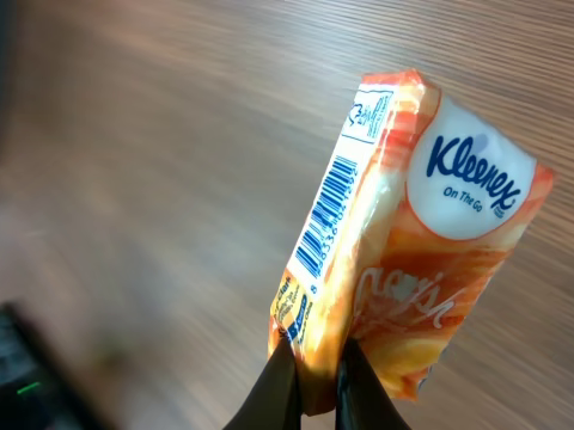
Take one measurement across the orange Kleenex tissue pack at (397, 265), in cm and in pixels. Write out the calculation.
Actual size ≈ 4.6 cm
Endpoints: (311, 210), (469, 311)
Size in the image = √((469 - 311)² + (311 - 210)²) = 188 px
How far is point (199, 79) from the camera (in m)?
0.29
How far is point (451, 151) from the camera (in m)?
0.07
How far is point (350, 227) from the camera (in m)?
0.08
